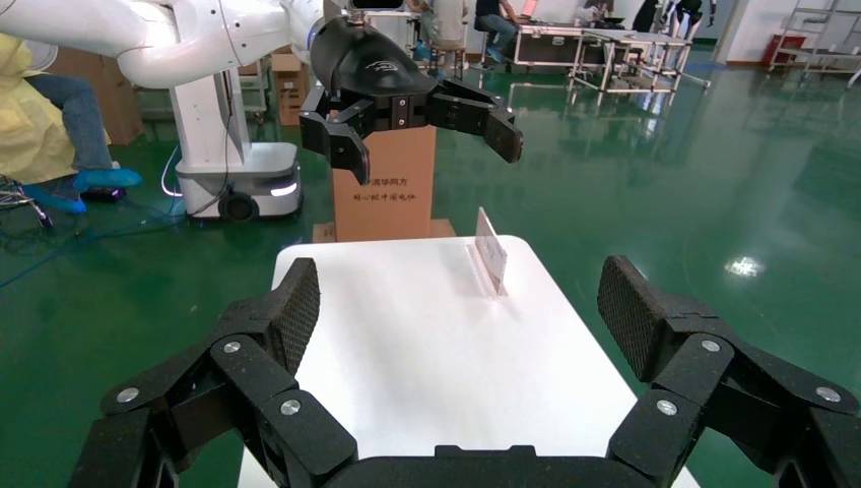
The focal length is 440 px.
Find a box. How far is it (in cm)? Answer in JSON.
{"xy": [381, 208], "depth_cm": 172.7}
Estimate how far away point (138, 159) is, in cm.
318.5
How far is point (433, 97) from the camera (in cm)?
32.7
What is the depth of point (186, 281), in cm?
201.7
